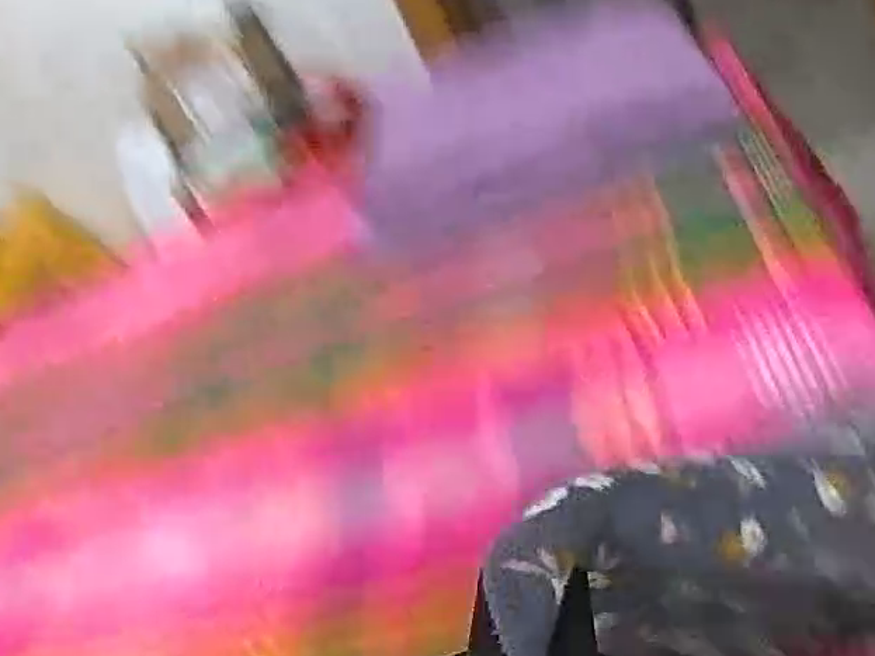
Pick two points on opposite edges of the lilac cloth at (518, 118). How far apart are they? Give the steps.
True size ≈ 21.5 cm
Edge pixels: (359, 184), (696, 46)
Apparent size = √((696 − 359)² + (184 − 46)²) = 364 px
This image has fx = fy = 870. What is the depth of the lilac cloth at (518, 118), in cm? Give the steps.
Depth = focal length × true size / apparent size = 870 × 21.5 / 364 = 51.4 cm
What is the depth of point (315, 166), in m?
0.65
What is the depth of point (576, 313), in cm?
37.0
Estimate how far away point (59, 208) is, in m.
1.48
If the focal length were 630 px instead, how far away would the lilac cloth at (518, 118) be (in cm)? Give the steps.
Depth = focal length × true size / apparent size = 630 × 21.5 / 364 = 37.2 cm
